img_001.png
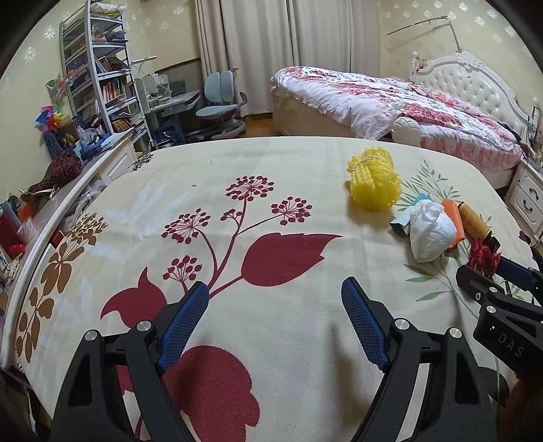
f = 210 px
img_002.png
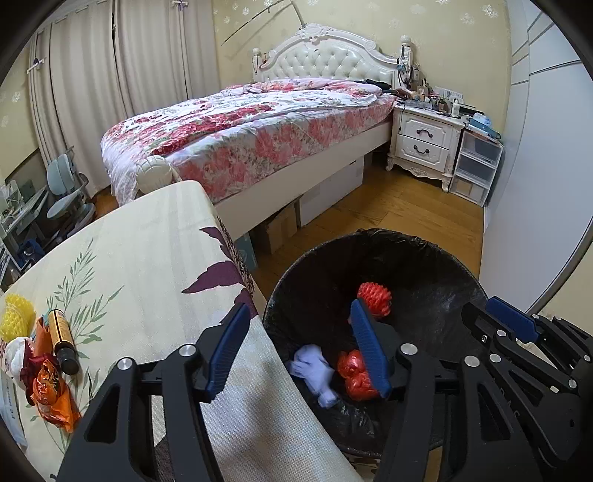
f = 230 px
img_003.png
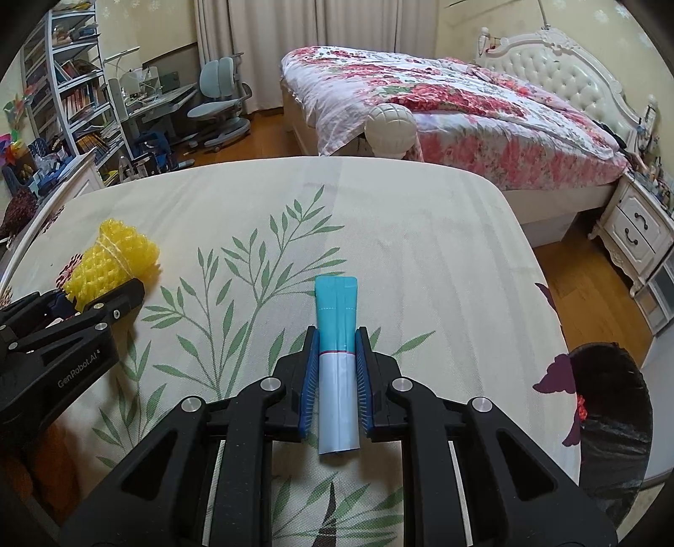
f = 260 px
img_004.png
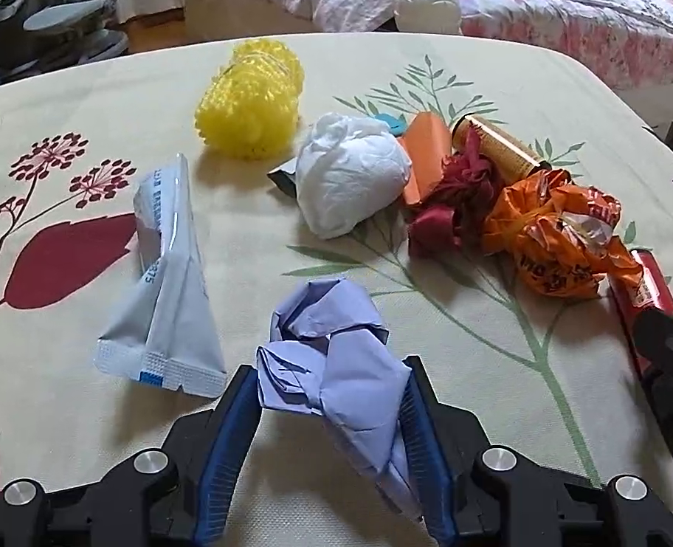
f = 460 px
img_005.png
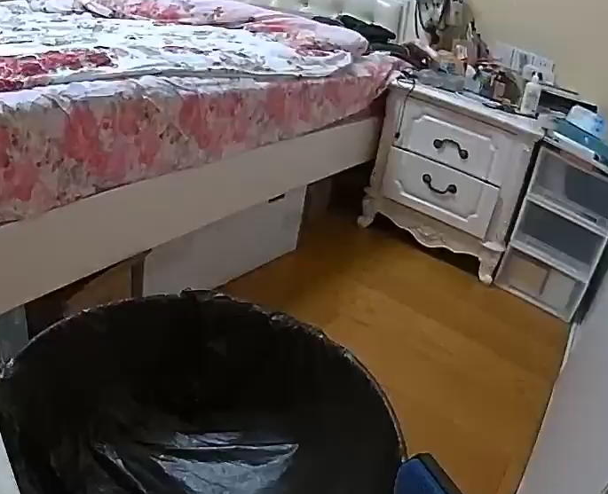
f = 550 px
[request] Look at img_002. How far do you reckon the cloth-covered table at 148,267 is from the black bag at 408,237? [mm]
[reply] 313
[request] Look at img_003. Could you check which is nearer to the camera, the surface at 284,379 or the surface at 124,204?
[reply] surface at 284,379
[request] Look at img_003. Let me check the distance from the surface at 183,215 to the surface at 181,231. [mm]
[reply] 23
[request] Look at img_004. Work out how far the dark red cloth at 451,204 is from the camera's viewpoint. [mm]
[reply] 168
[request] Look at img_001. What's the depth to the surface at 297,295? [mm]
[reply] 143
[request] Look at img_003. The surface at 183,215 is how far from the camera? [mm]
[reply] 203
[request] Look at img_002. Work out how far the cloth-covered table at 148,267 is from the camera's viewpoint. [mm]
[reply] 184
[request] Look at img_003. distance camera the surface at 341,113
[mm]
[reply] 456
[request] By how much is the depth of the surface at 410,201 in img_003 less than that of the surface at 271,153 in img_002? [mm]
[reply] 534
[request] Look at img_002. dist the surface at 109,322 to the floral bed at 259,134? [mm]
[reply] 680
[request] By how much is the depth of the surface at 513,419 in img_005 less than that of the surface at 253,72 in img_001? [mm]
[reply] 836
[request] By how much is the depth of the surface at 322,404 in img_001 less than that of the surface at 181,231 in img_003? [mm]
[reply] 103
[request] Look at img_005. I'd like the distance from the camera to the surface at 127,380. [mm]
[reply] 417
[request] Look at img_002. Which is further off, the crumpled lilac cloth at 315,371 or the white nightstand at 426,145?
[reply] white nightstand
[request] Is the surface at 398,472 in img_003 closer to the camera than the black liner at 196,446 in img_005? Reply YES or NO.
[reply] YES.
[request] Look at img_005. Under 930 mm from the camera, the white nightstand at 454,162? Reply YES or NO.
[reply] NO.
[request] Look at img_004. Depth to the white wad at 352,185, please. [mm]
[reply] 171
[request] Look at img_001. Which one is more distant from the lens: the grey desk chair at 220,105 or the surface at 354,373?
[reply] grey desk chair at 220,105
